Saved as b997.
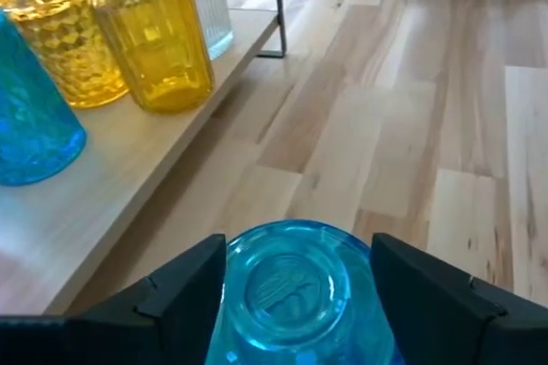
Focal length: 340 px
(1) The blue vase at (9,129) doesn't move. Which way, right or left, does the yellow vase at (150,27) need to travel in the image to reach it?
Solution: left
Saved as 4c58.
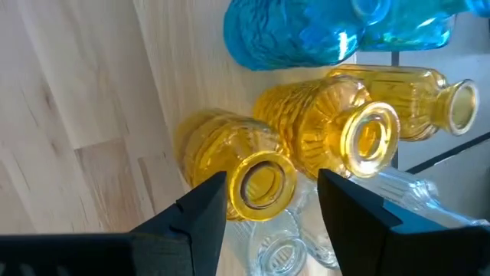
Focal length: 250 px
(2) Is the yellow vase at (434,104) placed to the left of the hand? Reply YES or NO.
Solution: NO
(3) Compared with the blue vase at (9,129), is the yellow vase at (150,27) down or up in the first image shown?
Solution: up
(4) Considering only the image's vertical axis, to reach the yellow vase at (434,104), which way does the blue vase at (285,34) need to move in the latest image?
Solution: down
